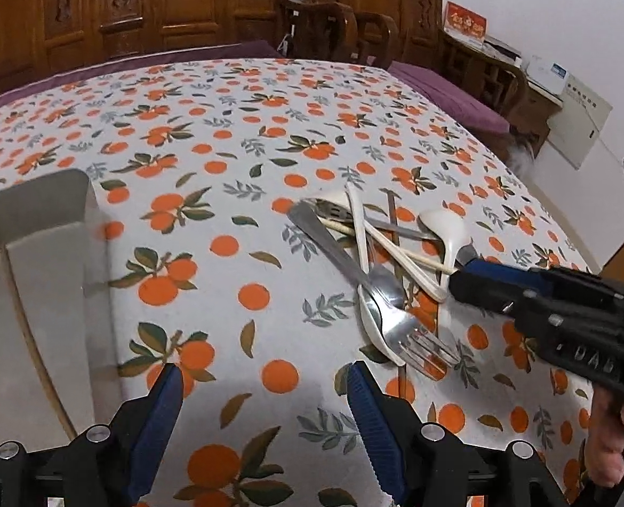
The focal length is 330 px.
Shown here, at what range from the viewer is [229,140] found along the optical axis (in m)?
0.338

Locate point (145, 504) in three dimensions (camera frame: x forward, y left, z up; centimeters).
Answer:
(11.3, 8.0, -12.6)

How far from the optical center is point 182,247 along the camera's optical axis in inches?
8.94

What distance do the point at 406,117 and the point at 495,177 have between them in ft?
0.556

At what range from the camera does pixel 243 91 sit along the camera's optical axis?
443 mm

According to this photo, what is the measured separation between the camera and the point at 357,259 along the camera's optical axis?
25.3cm

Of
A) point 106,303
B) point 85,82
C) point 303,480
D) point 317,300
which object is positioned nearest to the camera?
point 303,480

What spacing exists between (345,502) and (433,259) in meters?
0.204

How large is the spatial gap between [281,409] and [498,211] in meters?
0.348

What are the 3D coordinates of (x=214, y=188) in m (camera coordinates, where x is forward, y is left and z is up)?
(0.278, 0.085, 0.059)

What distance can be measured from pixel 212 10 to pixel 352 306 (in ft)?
4.025

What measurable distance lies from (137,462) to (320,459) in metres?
0.118

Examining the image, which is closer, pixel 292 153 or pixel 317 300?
pixel 317 300

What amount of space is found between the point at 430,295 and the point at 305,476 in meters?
0.158

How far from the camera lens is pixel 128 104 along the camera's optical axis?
37.7 centimetres

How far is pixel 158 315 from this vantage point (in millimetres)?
188

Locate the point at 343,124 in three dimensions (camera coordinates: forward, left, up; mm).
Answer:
(415, -46, 173)

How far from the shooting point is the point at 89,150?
29.4 centimetres

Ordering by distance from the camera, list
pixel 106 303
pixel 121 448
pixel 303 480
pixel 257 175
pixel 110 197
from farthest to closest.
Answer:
pixel 257 175, pixel 110 197, pixel 106 303, pixel 303 480, pixel 121 448

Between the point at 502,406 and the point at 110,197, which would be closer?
the point at 502,406

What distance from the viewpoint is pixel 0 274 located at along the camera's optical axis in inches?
6.72

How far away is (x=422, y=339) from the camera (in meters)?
0.210
